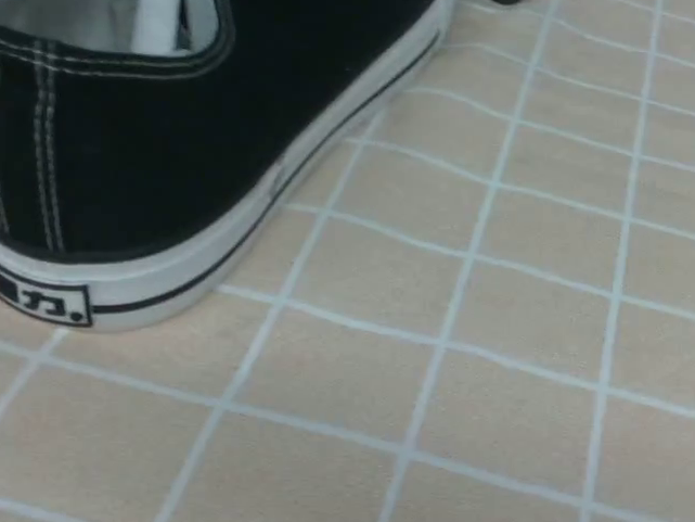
| depth gap the surface at <319, 178> vs the surface at <629, 472> | 7.3 centimetres. |
| depth gap the surface at <569, 89> vs the surface at <288, 425> | 12.5 centimetres. |
| straight-line distance the surface at <656, 442> to the surface at <319, 178> | 13.8 centimetres. |
| the surface at <68, 478> range from camera | 24.4 centimetres. |
| camera-to-surface at <656, 442> distance | 26.3 centimetres. |
| camera depth of the surface at <326, 294> | 29.2 centimetres. |
